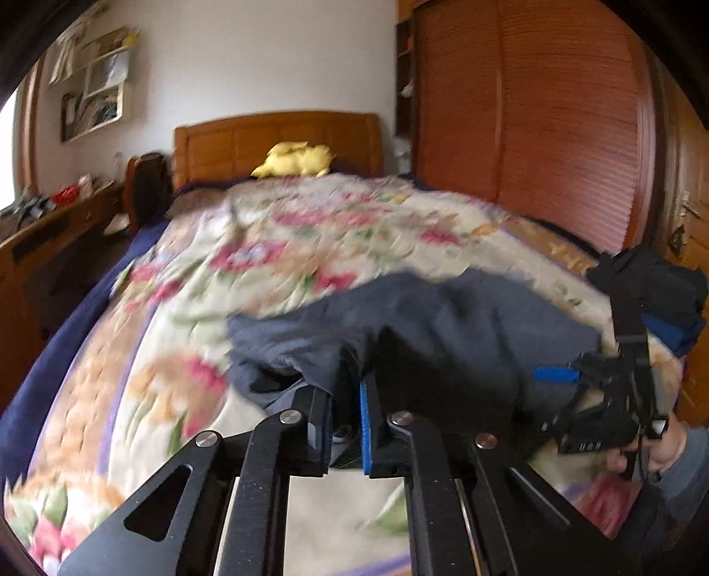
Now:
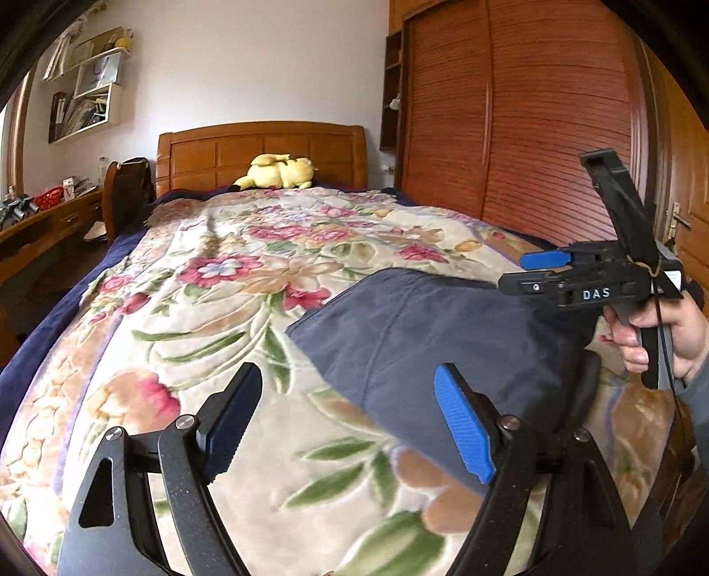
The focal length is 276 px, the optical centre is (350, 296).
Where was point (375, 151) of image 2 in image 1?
[390, 137]
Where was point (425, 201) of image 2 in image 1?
[441, 184]
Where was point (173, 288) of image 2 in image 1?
[206, 274]
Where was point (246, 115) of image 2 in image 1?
[260, 106]
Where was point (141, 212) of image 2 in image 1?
[161, 204]
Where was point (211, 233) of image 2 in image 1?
[235, 221]
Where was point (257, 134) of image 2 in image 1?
[272, 124]
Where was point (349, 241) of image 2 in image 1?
[371, 226]
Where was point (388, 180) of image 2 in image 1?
[404, 165]
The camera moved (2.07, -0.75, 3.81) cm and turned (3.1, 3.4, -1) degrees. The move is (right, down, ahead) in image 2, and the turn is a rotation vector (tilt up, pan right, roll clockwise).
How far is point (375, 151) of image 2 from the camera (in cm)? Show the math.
Same point in image 1: (390, 137)
Lens distortion: too large to triangulate
Estimated depth ≈ 183.0 cm
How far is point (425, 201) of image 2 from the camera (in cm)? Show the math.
Same point in image 1: (441, 184)
Lens distortion: too large to triangulate
Estimated depth ≈ 141.1 cm
